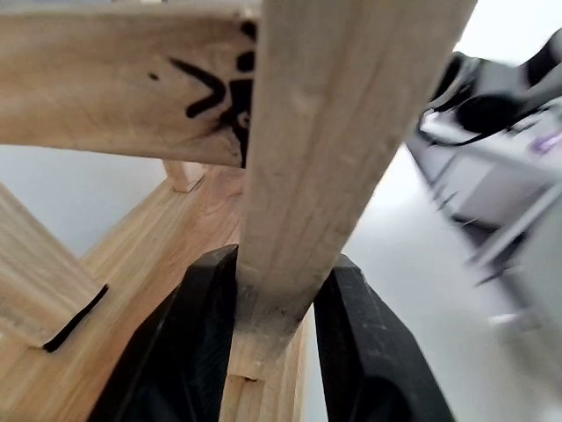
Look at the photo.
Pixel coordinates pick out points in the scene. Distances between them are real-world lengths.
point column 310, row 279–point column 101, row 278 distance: 18.2 cm
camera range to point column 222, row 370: 7.4 cm
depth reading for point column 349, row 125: 4.5 cm
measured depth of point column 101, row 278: 18.8 cm
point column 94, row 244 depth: 21.3 cm
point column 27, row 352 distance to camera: 14.6 cm
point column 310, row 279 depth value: 6.7 cm
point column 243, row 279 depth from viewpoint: 7.0 cm
